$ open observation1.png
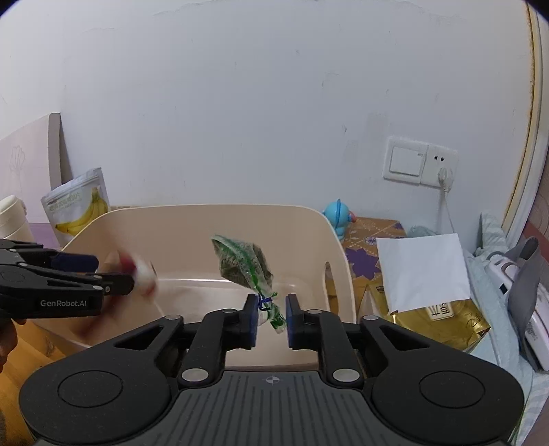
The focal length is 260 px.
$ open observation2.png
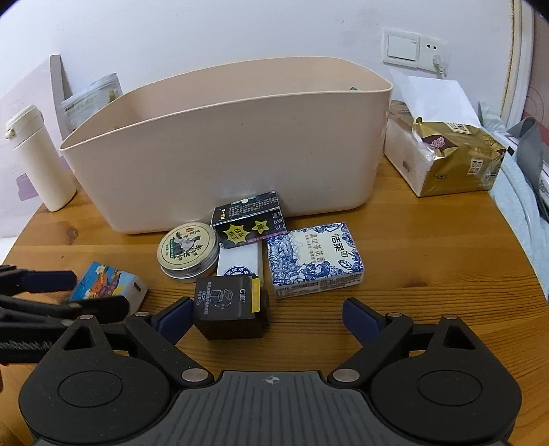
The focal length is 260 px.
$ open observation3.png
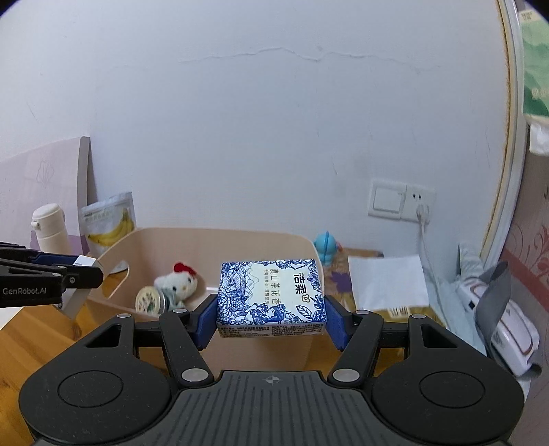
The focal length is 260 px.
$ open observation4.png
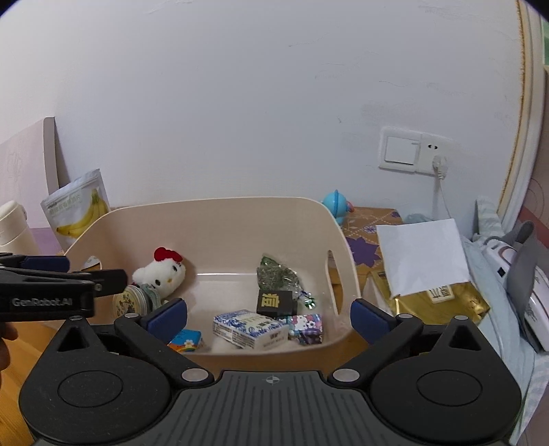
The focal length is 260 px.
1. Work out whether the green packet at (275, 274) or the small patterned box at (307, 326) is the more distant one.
the green packet
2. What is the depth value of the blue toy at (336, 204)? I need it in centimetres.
41.7 centimeters
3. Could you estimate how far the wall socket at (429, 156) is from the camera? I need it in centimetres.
44.1 centimeters
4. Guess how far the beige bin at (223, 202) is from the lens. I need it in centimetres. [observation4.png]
29.9 centimeters
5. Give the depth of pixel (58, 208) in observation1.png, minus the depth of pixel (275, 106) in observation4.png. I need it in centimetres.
-11.3 centimeters
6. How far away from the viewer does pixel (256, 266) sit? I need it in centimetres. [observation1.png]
13.8 centimeters
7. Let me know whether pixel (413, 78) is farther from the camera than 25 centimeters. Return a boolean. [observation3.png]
true
